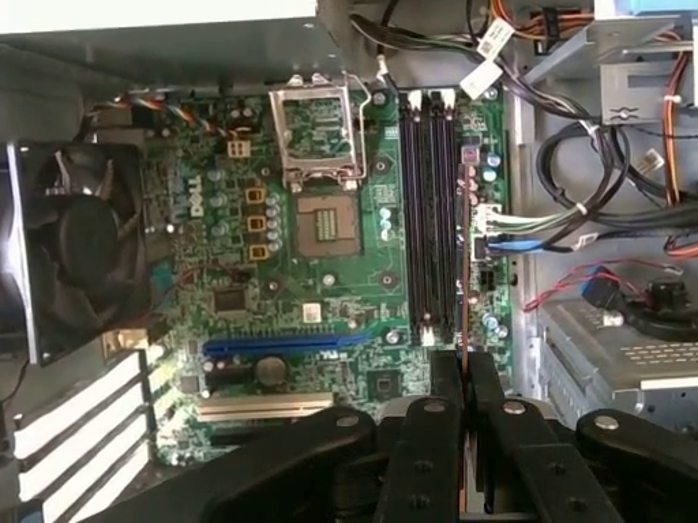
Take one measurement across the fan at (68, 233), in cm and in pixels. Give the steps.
True span ≈ 9.2 cm
Edges: (68, 143), (68, 352)
Span in pixels = 352 − 143 = 209 px
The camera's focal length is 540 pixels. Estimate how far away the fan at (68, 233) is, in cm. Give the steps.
Distance = focal length × true span ÷ span in pixels = 540 × 9.2 ÷ 209 = 23.8 cm
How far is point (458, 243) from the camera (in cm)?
34.3
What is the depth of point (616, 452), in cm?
9.8
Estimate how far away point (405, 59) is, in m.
0.352
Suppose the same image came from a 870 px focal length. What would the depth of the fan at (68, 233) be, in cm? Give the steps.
Distance = focal length × true span ÷ span in pixels = 870 × 9.2 ÷ 209 = 38.3 cm
